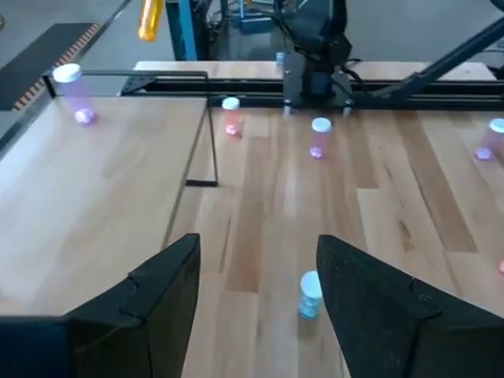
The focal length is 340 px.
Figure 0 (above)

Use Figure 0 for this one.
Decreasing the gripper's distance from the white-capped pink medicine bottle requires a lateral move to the left.
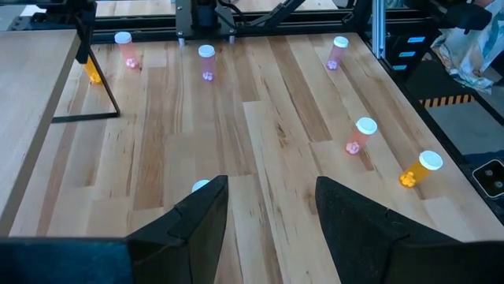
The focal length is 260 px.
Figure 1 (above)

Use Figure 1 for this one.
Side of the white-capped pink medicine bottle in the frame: right.
